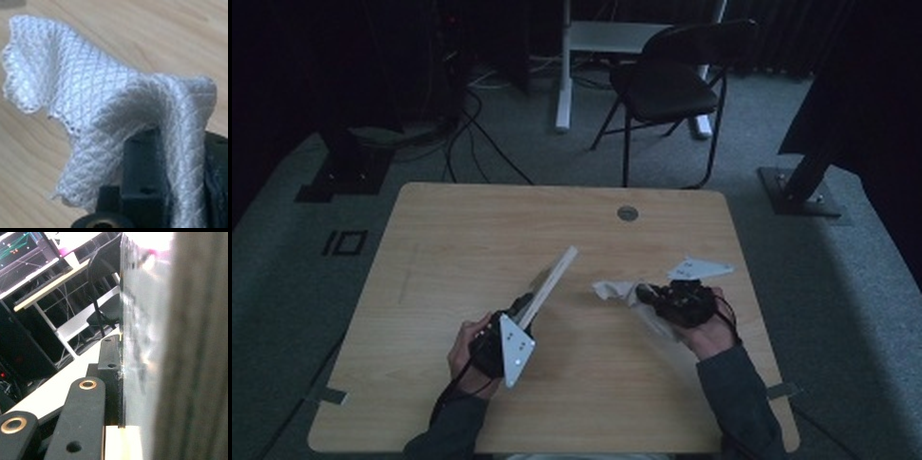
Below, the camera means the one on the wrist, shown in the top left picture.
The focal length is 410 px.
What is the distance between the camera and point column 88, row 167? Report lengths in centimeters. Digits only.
11.4
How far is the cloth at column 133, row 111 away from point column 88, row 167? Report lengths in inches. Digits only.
0.9
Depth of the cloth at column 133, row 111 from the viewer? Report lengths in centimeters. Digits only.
10.5
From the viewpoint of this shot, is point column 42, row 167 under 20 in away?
Yes.
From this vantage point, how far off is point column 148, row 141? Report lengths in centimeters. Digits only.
9.9
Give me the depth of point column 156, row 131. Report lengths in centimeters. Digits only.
10.5
